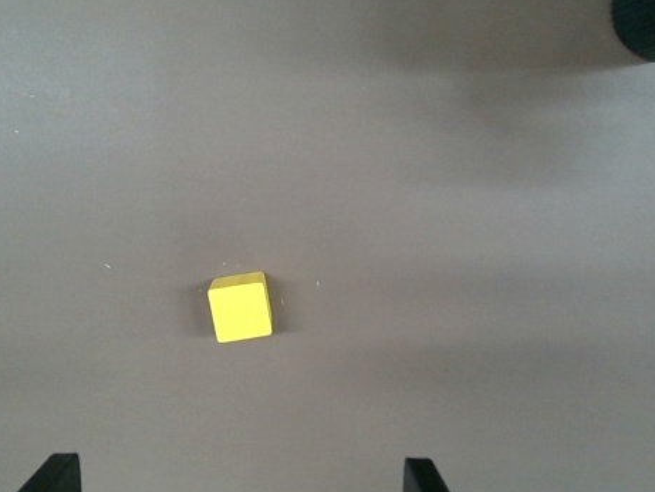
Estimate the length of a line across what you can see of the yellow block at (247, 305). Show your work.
Actual size ≈ 5.1 cm
Endpoints: (212, 311), (269, 302)
Apparent size = sqrt((269 - 212)^2 + (311 - 302)^2) = 58 px
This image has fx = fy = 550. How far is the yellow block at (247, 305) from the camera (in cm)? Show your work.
Depth = focal length * actual size / apparent size = 550 * 5.1 / 58 = 48.4 cm
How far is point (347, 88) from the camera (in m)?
0.49
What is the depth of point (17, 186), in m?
0.50
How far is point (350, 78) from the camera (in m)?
0.49
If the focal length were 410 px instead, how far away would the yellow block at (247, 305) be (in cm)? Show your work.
Depth = focal length * actual size / apparent size = 410 * 5.1 / 58 = 36.1 cm
